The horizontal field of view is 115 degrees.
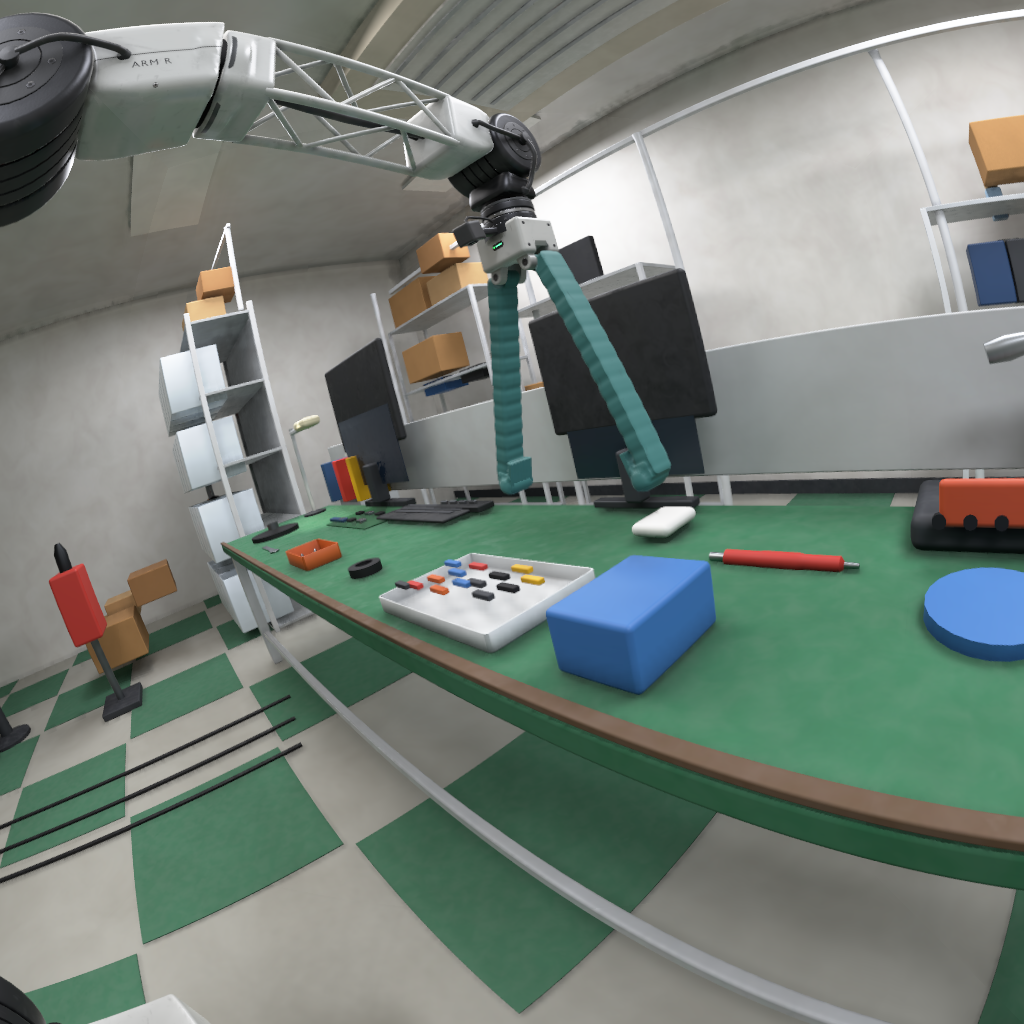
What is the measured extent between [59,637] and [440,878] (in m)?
5.17

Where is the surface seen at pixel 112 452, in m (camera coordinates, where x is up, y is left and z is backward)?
(0.613, 4.118, -4.096)

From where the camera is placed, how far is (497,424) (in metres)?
0.64

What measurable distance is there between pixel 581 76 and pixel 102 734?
199.96 inches

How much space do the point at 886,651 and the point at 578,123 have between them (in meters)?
4.62

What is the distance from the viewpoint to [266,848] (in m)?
1.26

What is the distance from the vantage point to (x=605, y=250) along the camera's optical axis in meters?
3.94

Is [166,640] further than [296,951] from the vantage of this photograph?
Yes

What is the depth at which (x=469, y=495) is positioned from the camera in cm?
605.7

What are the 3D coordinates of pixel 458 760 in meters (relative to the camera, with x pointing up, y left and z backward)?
(-0.862, 0.186, -1.616)

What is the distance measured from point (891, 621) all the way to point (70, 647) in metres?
6.13

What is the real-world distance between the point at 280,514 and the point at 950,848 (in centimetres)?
440.4

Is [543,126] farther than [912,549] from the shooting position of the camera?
Yes

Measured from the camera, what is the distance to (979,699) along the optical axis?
30.6 cm

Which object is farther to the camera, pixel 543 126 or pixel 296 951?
pixel 543 126

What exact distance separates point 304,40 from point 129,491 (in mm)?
4445

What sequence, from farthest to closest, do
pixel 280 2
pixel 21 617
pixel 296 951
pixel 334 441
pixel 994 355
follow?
pixel 334 441 > pixel 21 617 > pixel 280 2 > pixel 296 951 > pixel 994 355

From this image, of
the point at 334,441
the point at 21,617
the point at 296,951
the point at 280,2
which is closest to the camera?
the point at 296,951

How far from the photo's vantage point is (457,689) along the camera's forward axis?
0.68 meters

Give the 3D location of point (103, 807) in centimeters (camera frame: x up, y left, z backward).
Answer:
(-128.8, 178.1, -144.1)

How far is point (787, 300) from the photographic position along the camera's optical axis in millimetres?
2984

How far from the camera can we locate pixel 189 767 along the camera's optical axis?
173.6 centimetres

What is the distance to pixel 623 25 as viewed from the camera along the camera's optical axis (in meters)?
1.89
